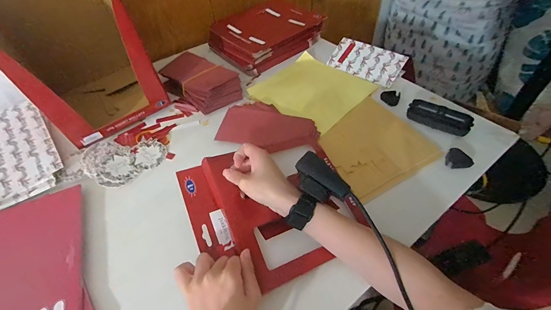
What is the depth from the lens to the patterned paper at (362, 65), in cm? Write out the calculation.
Edge pixels: (332, 52), (403, 74)
Physical span across the view ≈ 18.2 cm
Span in the image = √((403 - 332)² + (74 - 52)²) = 74 px
Focal length ≈ 270 px
Distance from the camera = focal length · physical span / span in the image = 270 · 18.2 / 74 = 66.4 cm
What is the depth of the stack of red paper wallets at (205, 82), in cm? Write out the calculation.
Edge pixels: (171, 60), (237, 101)
Physical span across the view ≈ 18.0 cm
Span in the image = √((237 - 171)² + (101 - 60)²) = 78 px
Distance from the camera = focal length · physical span / span in the image = 270 · 18.0 / 78 = 62.3 cm
